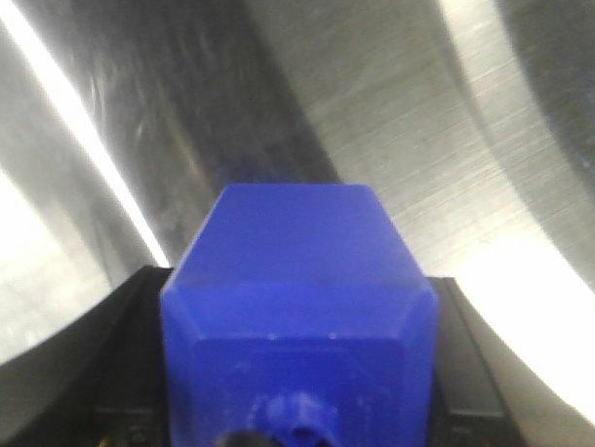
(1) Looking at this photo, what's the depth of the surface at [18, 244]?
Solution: Maybe 21.2 cm.
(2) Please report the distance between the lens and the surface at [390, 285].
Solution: 7.8 cm or so.
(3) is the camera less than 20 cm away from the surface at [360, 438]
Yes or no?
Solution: Yes
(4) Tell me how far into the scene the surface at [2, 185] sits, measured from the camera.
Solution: About 21.0 cm.
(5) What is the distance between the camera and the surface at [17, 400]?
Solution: It's roughly 6.4 cm from the lens.
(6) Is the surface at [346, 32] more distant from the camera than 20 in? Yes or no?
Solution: No
